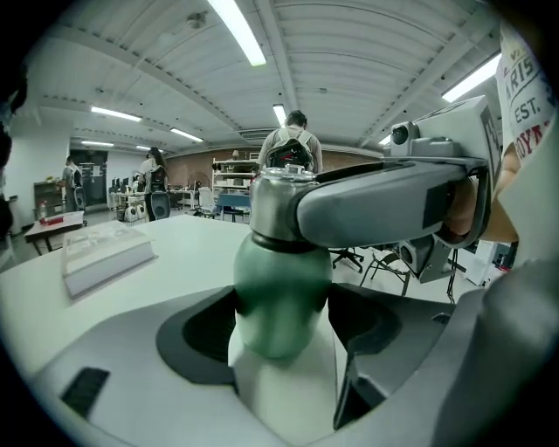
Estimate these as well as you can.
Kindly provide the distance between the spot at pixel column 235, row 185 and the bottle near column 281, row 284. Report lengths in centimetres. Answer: Close to 461.1 centimetres.
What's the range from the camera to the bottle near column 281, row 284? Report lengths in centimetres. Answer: The bottle near column 281, row 284 sits about 7.9 centimetres away.
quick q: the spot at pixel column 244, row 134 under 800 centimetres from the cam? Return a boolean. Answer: True
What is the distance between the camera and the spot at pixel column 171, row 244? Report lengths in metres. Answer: It's 0.259 metres away.
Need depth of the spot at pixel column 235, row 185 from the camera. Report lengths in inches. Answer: Maybe 166.8 inches.
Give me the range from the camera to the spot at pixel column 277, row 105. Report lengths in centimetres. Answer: The camera is 195.1 centimetres from the spot at pixel column 277, row 105.
